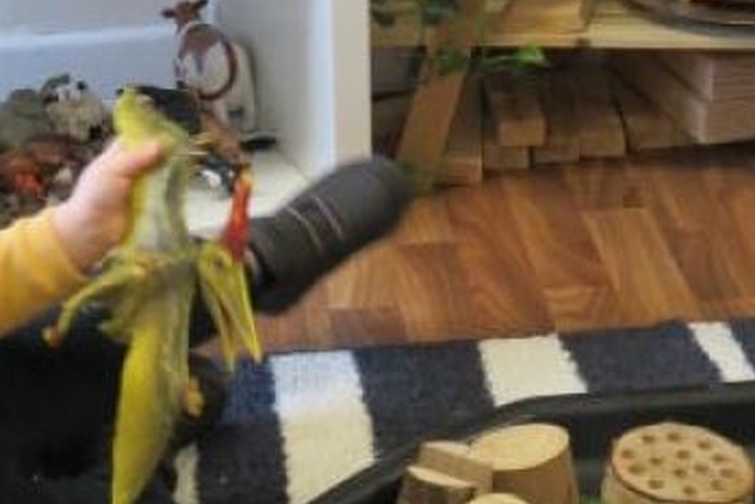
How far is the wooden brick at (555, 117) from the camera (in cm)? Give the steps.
Edge pixels: (558, 72), (557, 163)
True span ≈ 8.2 cm
Span in the image = √((558 − 557)² + (163 − 72)²) = 91 px
Focal length ≈ 1820 px
Depth = focal length × true span / span in the image = 1820 × 8.2 / 91 = 164.0 cm
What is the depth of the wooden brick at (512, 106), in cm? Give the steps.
Edge pixels: (507, 72), (524, 148)
True span ≈ 6.9 cm
Span in the image = √((524 − 507)² + (148 − 72)²) = 78 px
Depth = focal length × true span / span in the image = 1820 × 6.9 / 78 = 161.0 cm
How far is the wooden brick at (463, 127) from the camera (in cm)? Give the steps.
Edge pixels: (478, 77), (451, 185)
True span ≈ 9.9 cm
Span in the image = √((478 − 451)² + (185 − 77)²) = 111 px
Depth = focal length × true span / span in the image = 1820 × 9.9 / 111 = 162.3 cm
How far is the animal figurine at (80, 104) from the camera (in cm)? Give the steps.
Edge pixels: (77, 77), (77, 141)
True span ≈ 5.5 cm
Span in the image = 141 − 77 = 64 px
Depth = focal length × true span / span in the image = 1820 × 5.5 / 64 = 156.4 cm
